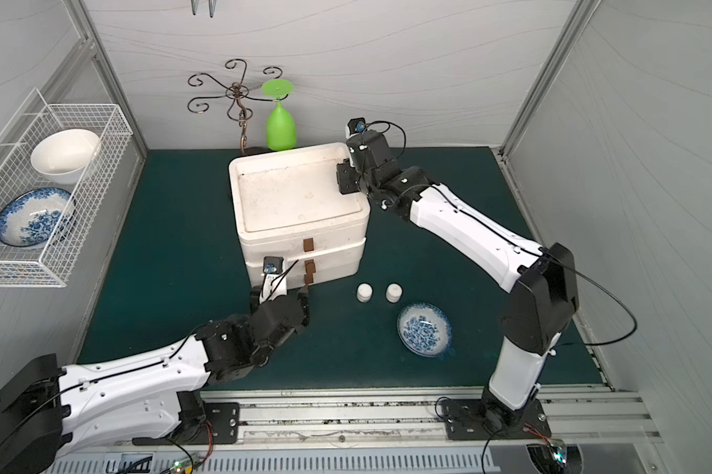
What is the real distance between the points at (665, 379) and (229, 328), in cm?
83.4
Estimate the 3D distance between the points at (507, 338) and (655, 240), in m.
0.470
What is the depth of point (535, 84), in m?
1.083
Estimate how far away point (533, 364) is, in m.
0.550
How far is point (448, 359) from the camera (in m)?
0.835
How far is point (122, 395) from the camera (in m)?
0.463
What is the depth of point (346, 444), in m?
0.728
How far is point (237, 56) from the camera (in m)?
1.005
